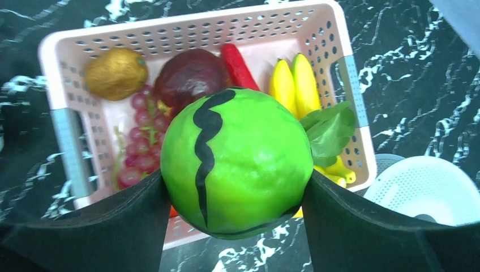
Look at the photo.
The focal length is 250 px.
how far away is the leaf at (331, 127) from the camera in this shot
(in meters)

0.26 m or so.

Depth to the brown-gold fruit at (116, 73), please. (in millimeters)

The camera is 236 mm from the brown-gold fruit at (116, 73).

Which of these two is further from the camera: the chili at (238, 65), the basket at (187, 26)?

the chili

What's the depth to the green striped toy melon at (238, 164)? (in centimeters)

Its depth is about 10 cm.

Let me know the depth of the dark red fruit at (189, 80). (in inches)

9 in from the camera.

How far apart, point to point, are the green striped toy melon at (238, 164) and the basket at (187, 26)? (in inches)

Estimated: 8 in.

